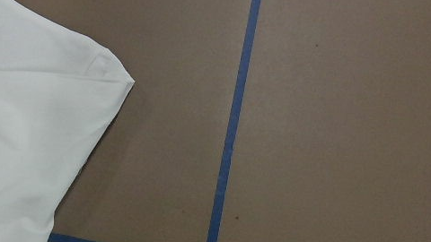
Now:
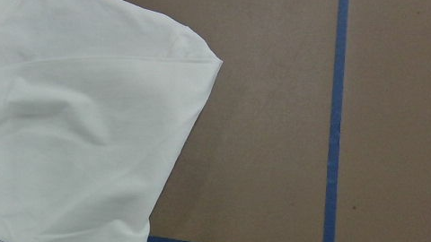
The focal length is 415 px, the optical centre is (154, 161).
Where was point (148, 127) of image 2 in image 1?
[62, 137]
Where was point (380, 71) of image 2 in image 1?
[275, 96]
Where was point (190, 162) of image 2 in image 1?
[97, 170]
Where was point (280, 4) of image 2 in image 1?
[192, 31]
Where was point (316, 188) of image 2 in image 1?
[205, 199]
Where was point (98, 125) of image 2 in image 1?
[18, 132]
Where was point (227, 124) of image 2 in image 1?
[133, 137]
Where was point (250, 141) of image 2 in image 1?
[151, 153]
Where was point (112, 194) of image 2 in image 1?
[24, 195]
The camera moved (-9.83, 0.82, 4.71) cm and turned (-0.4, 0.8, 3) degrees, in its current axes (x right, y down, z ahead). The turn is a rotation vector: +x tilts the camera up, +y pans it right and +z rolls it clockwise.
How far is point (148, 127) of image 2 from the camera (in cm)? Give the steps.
Match in image 1: (62, 137)
Lens distortion: small
Corrected for the turn = (62, 137) rotated by (0.4, -0.8, -3) degrees = (55, 139)
Shift in x = 55 − 148 = -93 px
Pixels from centre = 55 − 154 = -99 px
Depth = (focal length × move right − pixels from centre × move ahead) ÷ shift = (415 × (-9.83) − (-99) × 4.71) ÷ (-93) = (-4079.45 − (-466.29)) ÷ (-93) = -3613.16 ÷ (-93) = 38.9 cm
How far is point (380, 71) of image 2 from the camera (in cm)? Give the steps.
Match in image 1: (275, 96)
Lens distortion: small
Corrected for the turn = (275, 96) rotated by (0.4, -0.8, -3) degrees = (265, 87)
Shift in x = 265 − 380 = -115 px
Pixels from centre = 265 − 154 = 111 px
Depth = (focal length × move right − pixels from centre × move ahead) ÷ shift = (415 × (-9.83) − 111 × 4.71) ÷ (-115) = (-4079.45 − 522.81) ÷ (-115) = -4602.26 ÷ (-115) = 40.0 cm
